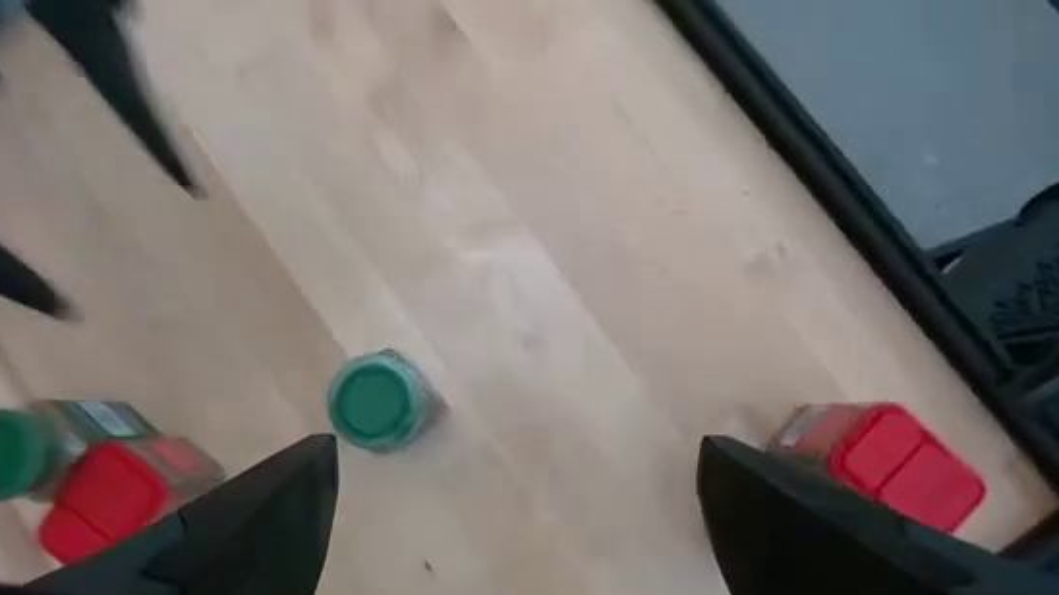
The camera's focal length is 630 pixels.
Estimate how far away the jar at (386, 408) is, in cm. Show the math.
True size ≈ 5.0 cm
Endpoints: (343, 365), (417, 439)
Size in pixels = √((417 − 343)² + (439 − 365)²) = 105 px
Distance from the camera = focal length × true size / size in pixels = 630 × 5.0 / 105 = 30.0 cm
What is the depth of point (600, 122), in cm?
40.4
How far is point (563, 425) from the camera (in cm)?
38.9
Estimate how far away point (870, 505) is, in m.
0.078
